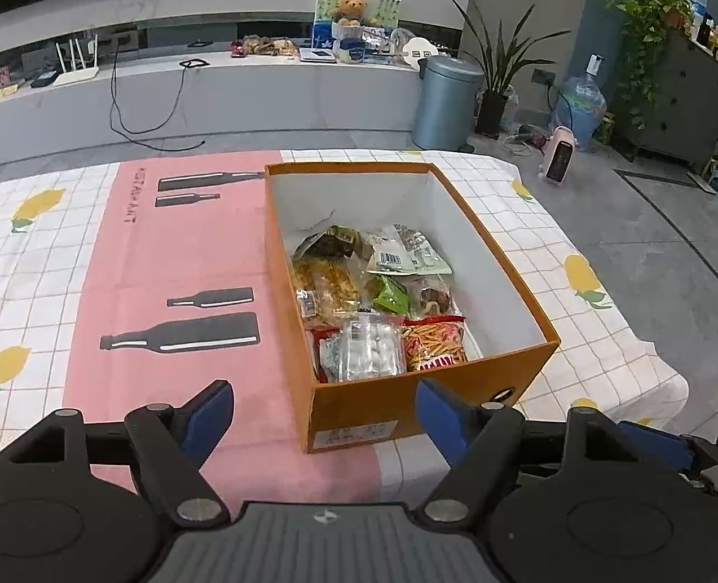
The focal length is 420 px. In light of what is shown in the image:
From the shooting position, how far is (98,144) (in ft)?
4.65

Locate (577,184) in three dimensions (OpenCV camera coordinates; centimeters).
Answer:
(103.7, -49.4, 174.5)

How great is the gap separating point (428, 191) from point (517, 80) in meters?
1.98

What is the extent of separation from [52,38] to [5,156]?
22.29 inches

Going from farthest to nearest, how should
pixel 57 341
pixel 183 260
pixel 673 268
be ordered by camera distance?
pixel 673 268 → pixel 183 260 → pixel 57 341

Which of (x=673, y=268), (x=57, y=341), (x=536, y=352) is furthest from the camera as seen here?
(x=673, y=268)

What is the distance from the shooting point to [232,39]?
1.55 metres

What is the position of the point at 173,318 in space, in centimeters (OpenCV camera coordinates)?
(-19.7, 3.0, 41.7)

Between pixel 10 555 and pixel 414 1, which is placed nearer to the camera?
pixel 10 555

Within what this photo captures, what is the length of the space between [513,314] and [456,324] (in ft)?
0.20

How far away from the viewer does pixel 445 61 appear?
1.48m

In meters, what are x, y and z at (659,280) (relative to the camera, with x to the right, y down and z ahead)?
(1.171, -0.039, 1.330)

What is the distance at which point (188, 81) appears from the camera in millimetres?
1374

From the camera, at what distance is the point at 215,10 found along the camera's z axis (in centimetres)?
140.2

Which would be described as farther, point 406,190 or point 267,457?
point 406,190

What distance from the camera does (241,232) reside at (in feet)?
1.74

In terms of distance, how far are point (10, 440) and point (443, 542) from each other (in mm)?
420

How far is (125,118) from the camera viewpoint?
138.4 cm

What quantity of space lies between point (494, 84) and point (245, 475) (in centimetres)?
203.6

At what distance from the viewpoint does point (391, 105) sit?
167.5 cm

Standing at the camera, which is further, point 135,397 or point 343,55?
point 343,55

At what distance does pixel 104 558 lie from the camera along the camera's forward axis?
0.04m

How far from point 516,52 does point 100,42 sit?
1.89 metres
